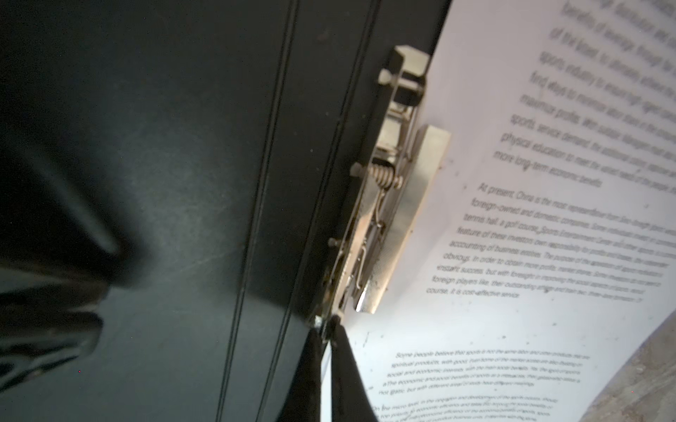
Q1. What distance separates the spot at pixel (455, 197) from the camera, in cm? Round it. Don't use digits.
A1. eight centimetres

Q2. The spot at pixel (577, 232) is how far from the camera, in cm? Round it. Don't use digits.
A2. ten centimetres

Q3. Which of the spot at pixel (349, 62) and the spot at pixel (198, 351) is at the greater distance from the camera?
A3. the spot at pixel (198, 351)

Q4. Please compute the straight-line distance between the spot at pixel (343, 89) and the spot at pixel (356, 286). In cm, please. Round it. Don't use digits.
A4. six centimetres

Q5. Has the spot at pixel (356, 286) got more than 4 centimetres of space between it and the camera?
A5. yes

